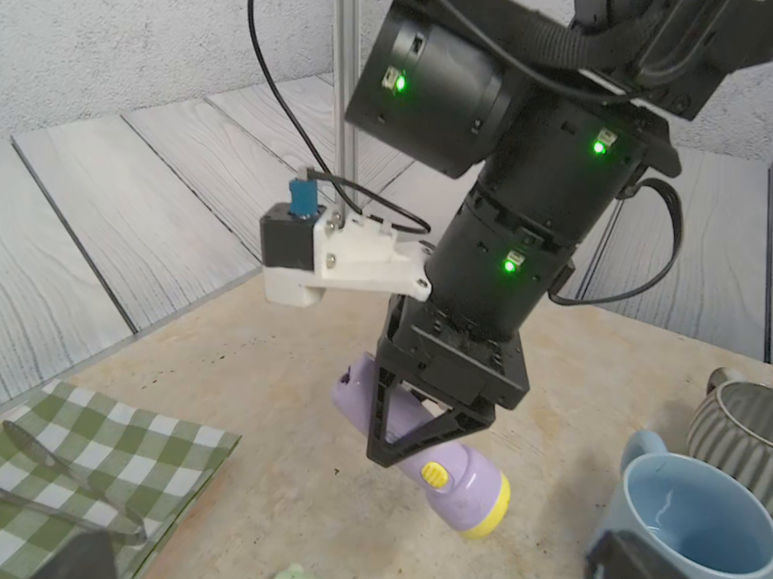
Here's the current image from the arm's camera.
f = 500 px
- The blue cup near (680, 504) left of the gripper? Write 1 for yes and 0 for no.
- 0
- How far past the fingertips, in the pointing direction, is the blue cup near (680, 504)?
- ~19.1 cm.
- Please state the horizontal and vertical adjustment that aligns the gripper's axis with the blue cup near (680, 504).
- 24.9 cm right, 22.7 cm down.
